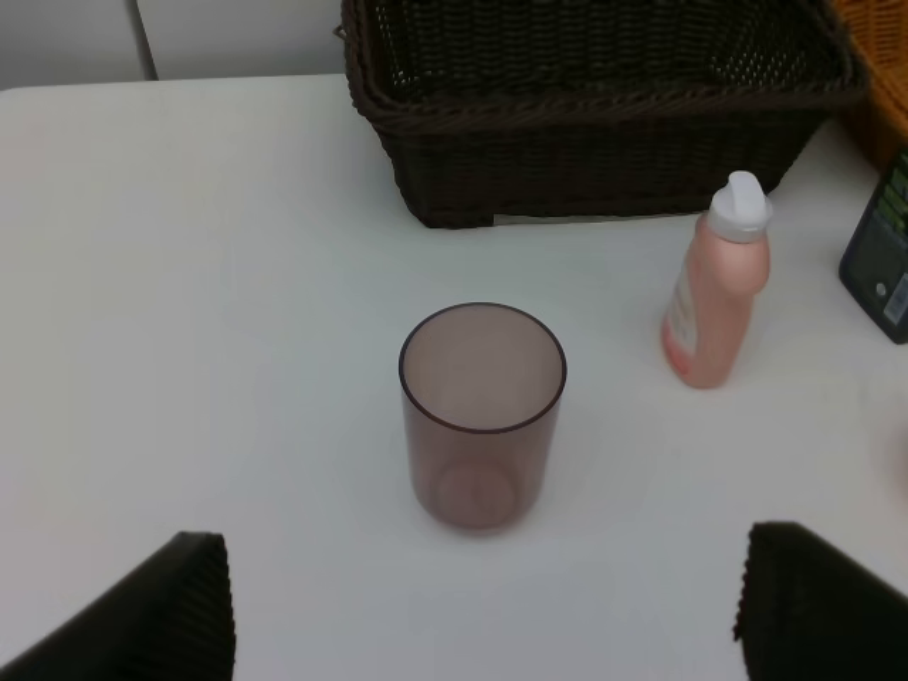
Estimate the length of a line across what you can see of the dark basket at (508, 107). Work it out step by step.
Actual size: about 26.2 cm
Opposite edges: (362, 114), (829, 114)
Size in the image = 829 - 362 = 467 px
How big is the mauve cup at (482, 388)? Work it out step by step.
Actual size: about 10.5 cm
Opposite edges: (482, 304), (482, 529)
Size in the image = 529 - 304 = 225 px
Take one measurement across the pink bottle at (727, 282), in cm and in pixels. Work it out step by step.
Actual size: about 3.9 cm
Opposite edges: (685, 267), (758, 293)
Size in the image = sqrt((758 - 685)^2 + (293 - 267)^2) = 77 px
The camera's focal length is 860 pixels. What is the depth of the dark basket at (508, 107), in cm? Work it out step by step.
Depth = focal length * actual size / size in the image = 860 * 26.2 / 467 = 48.2 cm
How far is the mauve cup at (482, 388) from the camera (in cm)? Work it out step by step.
Depth = focal length * actual size / size in the image = 860 * 10.5 / 225 = 40.1 cm
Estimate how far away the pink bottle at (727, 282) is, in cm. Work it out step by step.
Depth = focal length * actual size / size in the image = 860 * 3.9 / 77 = 43.6 cm
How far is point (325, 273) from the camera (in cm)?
52.4
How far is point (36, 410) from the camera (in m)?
0.45
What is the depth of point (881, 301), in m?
0.50
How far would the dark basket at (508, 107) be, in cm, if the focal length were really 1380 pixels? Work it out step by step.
Depth = focal length * actual size / size in the image = 1380 * 26.2 / 467 = 77.4 cm
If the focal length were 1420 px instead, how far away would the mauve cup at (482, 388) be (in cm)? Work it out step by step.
Depth = focal length * actual size / size in the image = 1420 * 10.5 / 225 = 66.3 cm
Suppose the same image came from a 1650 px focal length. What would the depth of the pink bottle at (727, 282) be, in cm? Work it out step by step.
Depth = focal length * actual size / size in the image = 1650 * 3.9 / 77 = 83.6 cm
